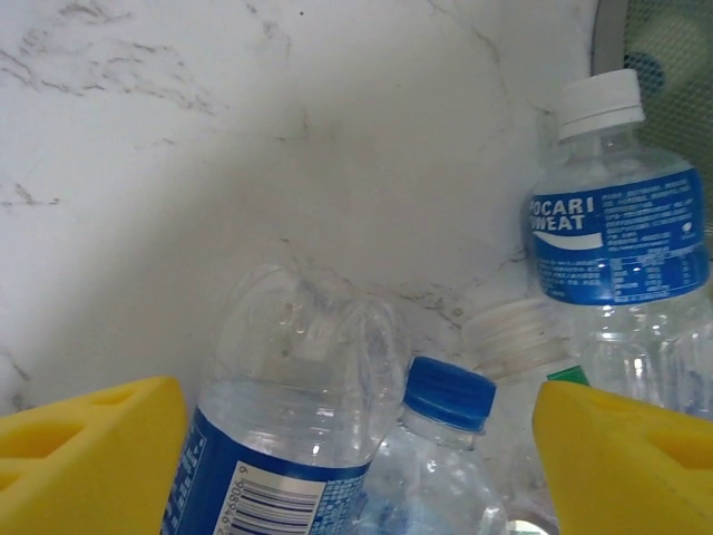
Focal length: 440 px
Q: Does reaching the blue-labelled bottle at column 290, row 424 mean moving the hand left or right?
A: left
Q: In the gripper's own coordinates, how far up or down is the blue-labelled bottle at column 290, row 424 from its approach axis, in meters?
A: 0.028 m down
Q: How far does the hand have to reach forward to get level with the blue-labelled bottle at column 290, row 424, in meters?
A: 0.018 m
